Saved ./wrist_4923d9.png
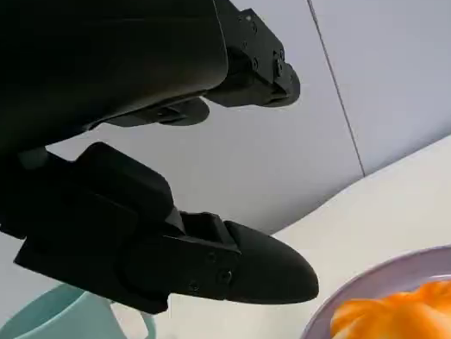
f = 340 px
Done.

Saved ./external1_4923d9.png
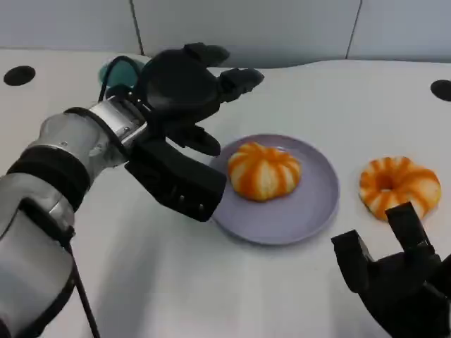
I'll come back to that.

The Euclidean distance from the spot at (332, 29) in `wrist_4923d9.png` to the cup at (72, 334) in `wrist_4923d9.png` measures 44.8 cm.
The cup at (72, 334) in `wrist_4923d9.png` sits 24.5 cm from the camera.
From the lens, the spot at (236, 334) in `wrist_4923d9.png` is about 30.0 cm away.
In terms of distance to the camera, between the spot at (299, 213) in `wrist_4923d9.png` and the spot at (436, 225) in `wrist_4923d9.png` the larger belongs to the spot at (299, 213) in `wrist_4923d9.png`.
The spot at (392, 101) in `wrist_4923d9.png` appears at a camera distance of 49.1 cm.
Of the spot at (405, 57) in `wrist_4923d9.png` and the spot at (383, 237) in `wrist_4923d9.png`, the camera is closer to the spot at (383, 237) in `wrist_4923d9.png`.
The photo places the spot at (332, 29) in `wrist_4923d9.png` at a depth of 45.0 cm.
